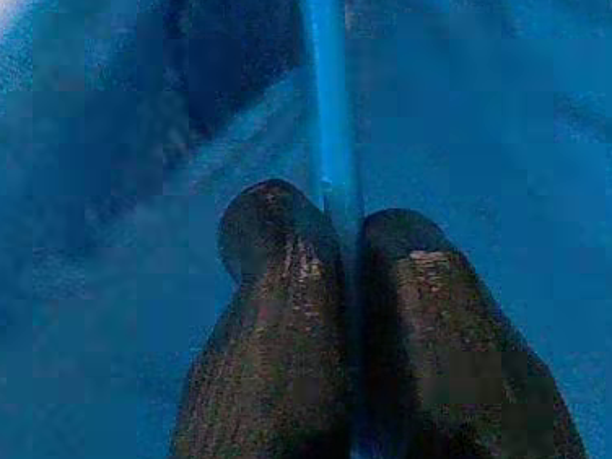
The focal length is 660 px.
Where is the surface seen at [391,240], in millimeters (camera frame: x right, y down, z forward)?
(11, 1, 83)

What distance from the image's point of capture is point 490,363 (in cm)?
6.5

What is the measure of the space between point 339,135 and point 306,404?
5.8 centimetres

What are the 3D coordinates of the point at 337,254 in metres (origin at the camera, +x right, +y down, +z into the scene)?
(0.004, 0.003, 0.080)

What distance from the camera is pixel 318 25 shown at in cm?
12.6

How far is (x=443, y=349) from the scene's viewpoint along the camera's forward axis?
65mm

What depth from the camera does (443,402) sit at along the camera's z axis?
61 millimetres

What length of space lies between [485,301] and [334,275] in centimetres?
1.7

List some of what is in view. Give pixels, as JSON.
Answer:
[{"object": "blue plastic hanger", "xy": [323, 77]}]

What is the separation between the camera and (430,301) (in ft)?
0.23

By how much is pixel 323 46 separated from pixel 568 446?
0.08 m

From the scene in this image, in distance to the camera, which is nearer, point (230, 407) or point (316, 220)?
point (230, 407)

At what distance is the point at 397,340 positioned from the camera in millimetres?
69

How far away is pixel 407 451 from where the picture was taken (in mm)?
63

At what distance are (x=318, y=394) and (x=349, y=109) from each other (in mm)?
63

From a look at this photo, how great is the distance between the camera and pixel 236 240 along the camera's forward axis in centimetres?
8.6
